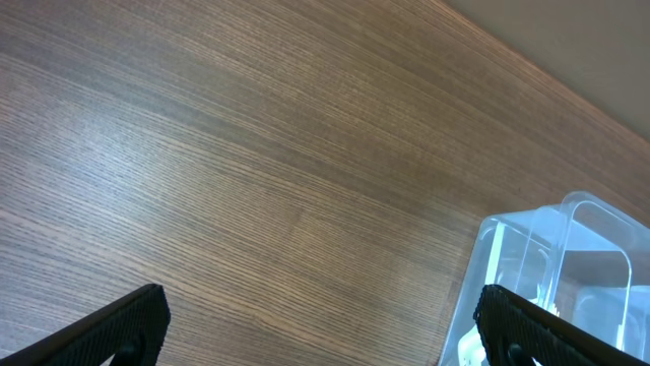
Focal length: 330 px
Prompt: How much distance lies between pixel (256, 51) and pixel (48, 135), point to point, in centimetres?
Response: 17.2 centimetres

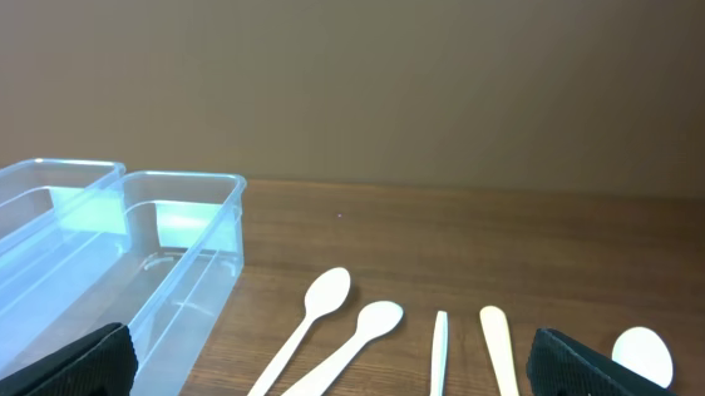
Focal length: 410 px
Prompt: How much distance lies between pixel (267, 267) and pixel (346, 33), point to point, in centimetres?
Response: 32.5 centimetres

